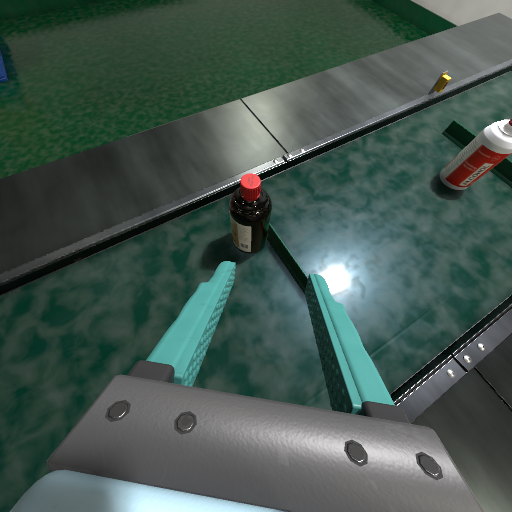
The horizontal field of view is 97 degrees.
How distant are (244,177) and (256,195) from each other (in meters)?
0.031

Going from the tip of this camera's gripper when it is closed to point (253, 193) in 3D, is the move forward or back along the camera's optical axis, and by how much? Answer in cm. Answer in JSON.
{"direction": "forward", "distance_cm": 16.1}

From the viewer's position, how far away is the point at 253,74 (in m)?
2.009

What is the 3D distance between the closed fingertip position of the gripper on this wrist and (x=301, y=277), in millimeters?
277

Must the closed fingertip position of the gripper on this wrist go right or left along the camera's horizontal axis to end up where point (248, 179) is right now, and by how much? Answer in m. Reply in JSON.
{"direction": "left", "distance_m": 0.022}

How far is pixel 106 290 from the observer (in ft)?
1.414

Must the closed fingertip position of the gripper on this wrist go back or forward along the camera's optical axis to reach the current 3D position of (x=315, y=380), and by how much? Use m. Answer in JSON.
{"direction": "forward", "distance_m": 0.212}

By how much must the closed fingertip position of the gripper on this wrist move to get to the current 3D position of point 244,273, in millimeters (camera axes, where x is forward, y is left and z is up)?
(286, 34, -19)

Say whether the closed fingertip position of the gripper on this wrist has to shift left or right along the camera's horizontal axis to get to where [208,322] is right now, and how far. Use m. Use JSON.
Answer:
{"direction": "left", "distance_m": 0.032}

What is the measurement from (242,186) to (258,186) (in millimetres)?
23

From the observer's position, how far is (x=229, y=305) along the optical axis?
1.397 ft

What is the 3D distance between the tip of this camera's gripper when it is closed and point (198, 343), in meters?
0.089

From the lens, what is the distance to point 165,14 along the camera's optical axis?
2416mm

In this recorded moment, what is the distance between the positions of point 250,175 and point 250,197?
1.22 inches

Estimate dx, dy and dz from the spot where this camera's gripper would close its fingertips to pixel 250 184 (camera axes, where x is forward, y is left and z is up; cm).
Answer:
(15.4, 1.9, 11.8)

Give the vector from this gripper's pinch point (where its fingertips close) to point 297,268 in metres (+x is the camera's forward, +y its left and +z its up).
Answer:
(0.263, -0.068, -0.008)

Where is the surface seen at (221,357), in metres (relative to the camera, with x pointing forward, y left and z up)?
(0.389, 0.059, -0.175)

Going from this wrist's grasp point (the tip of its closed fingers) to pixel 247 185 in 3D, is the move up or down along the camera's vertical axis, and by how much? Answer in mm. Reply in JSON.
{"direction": "up", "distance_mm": 116}

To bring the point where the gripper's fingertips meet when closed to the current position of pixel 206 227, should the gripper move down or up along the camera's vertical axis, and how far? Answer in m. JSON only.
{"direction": "up", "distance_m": 0.079}

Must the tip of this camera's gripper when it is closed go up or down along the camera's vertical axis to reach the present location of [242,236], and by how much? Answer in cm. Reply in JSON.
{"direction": "up", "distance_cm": 5.1}
